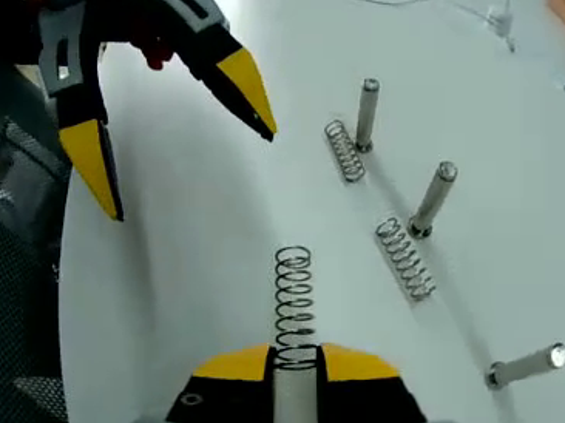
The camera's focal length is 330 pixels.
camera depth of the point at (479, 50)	34 centimeters
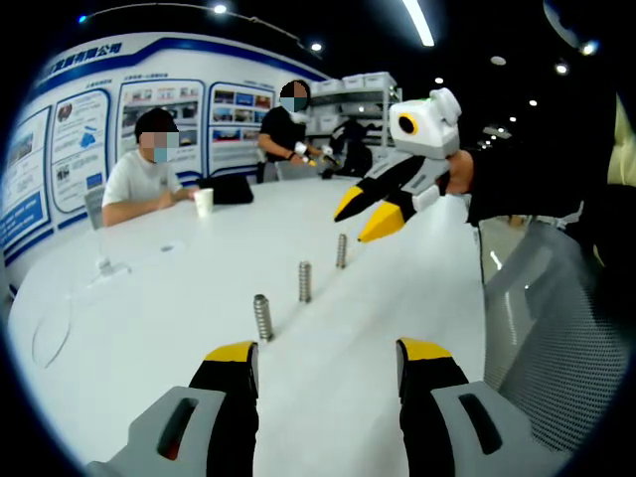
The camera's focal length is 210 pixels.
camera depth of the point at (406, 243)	47 centimeters
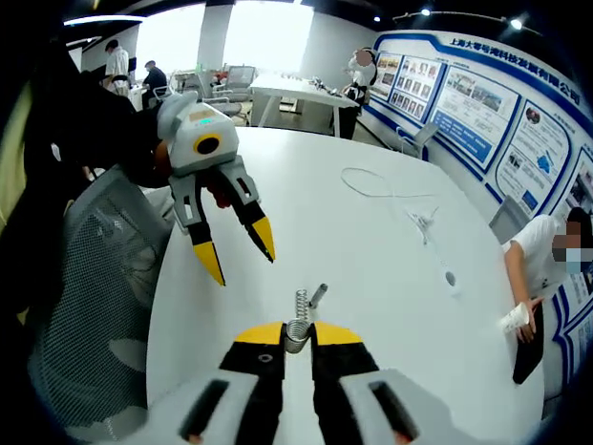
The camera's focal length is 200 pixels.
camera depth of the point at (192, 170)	19 centimeters
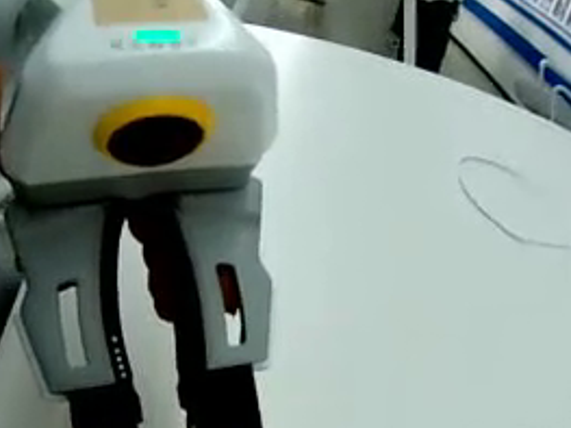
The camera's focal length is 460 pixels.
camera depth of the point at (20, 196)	12 centimeters
